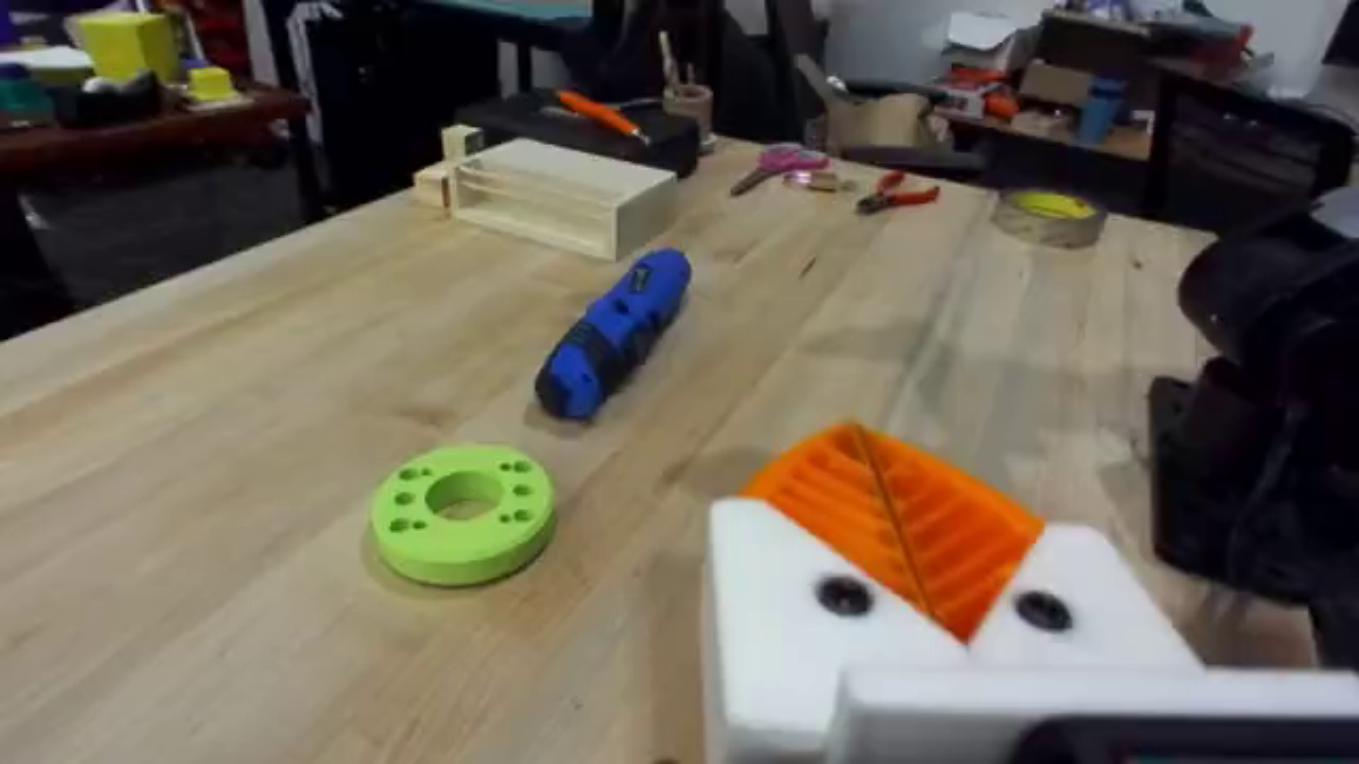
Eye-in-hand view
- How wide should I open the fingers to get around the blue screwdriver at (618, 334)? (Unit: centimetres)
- That'd be about 5.3 cm.
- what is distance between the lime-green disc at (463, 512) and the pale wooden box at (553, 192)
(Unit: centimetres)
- Straight line: 39.0 cm.
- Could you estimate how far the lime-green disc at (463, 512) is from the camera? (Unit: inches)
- I'd say 15.8 in.
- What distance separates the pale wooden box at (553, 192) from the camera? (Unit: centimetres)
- 70.5 cm from the camera.
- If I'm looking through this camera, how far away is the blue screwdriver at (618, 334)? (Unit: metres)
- The depth is 0.502 m.
